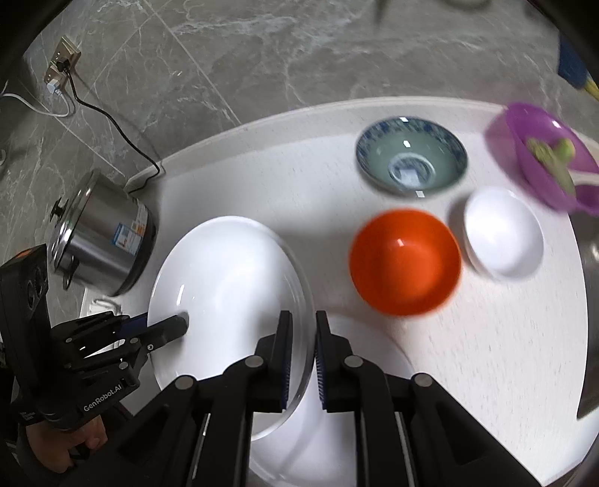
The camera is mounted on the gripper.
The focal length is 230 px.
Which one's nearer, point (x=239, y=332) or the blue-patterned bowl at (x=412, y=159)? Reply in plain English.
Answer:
Should be point (x=239, y=332).
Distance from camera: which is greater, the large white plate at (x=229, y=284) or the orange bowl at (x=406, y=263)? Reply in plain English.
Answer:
Looks like the orange bowl.
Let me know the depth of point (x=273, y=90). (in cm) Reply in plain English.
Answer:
About 28.7 centimeters.
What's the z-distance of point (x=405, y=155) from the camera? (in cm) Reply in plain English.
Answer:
27.5 centimeters.
